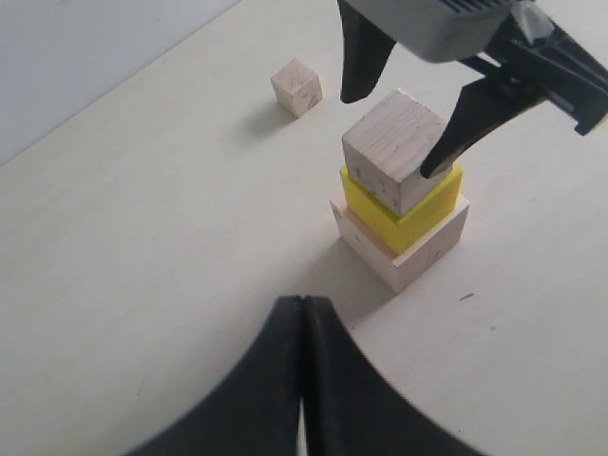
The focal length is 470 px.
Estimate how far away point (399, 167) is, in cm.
27.1
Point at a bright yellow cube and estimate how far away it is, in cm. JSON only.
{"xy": [400, 232], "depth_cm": 32.2}
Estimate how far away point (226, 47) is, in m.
0.620
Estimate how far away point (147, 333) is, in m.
0.459
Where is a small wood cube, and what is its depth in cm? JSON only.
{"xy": [397, 270], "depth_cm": 36.6}
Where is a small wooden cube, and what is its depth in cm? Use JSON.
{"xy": [296, 85], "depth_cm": 51.0}
